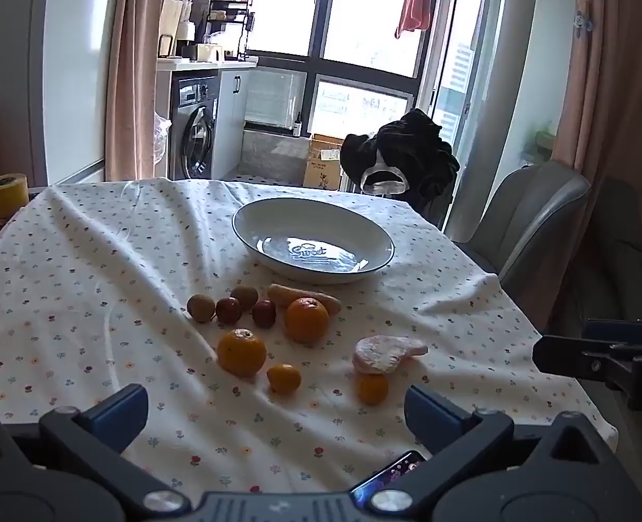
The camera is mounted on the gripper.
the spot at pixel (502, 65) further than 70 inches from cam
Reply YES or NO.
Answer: NO
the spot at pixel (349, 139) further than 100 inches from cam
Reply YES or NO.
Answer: NO
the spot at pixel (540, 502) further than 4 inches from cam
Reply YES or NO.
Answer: NO
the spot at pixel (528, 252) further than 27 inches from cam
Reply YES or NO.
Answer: YES
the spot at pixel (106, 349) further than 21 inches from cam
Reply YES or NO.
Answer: NO
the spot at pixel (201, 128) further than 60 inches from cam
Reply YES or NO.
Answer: YES
